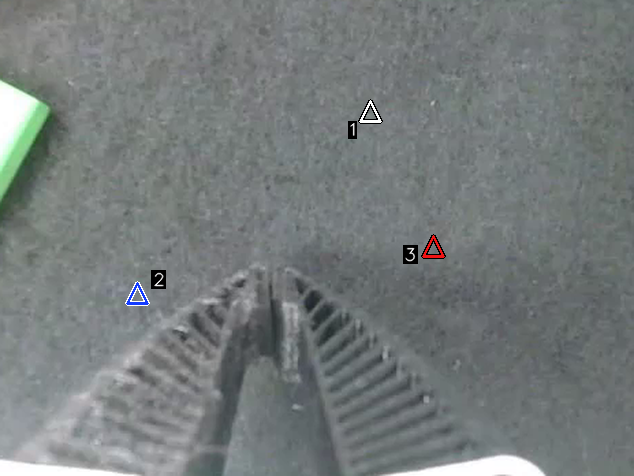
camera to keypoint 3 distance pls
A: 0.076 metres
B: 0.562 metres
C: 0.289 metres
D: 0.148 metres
D
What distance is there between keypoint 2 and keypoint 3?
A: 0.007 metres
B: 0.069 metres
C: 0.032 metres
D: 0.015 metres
B
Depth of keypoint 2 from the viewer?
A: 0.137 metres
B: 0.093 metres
A
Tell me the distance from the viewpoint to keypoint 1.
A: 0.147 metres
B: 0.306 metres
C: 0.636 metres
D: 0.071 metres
A
